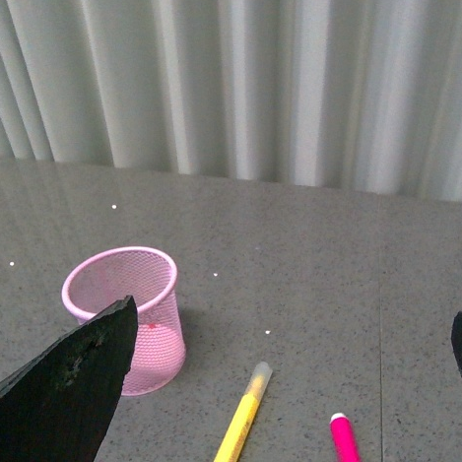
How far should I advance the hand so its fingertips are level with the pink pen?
about 11.0 cm
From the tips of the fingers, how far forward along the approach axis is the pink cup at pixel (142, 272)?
about 20.8 cm
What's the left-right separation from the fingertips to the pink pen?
right: 5.0 cm
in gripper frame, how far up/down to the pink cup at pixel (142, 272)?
down: 13.8 cm
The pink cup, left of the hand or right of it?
left
